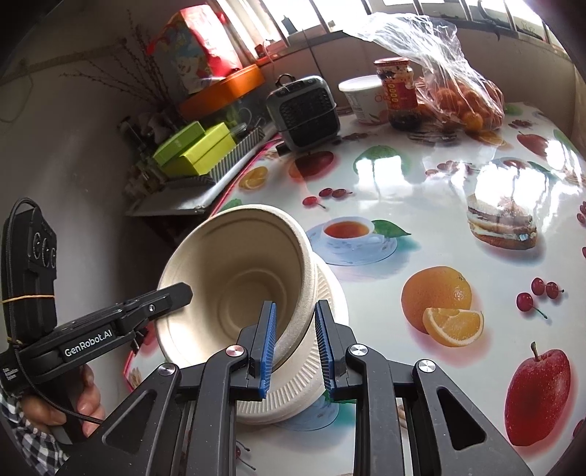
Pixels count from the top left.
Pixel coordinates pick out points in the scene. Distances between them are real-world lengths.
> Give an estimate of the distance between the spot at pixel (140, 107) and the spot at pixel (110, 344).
approx 112.0 cm
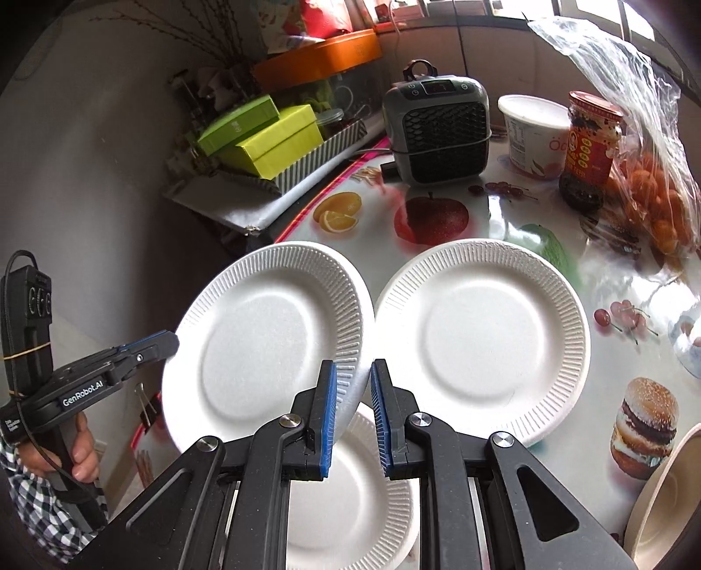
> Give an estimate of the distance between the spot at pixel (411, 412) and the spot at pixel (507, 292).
approx 16.2 cm
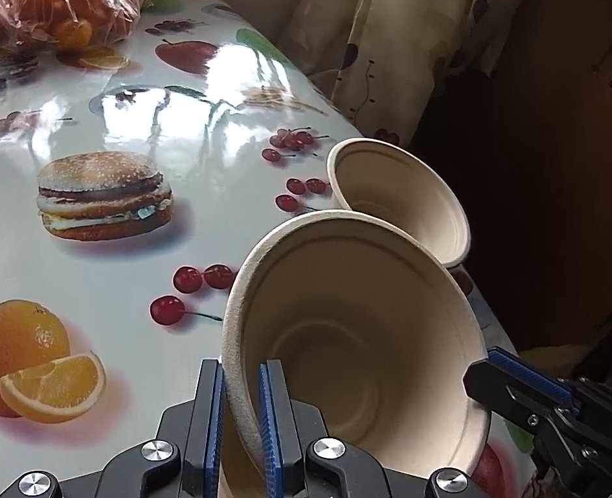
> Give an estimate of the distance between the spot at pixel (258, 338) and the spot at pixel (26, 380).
approx 11.9 cm
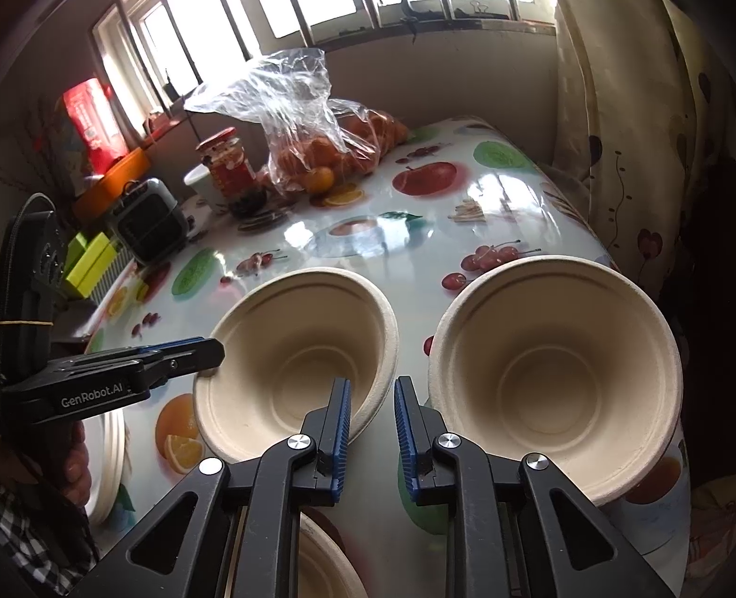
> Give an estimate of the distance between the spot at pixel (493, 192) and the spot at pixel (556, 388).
approx 21.1 cm
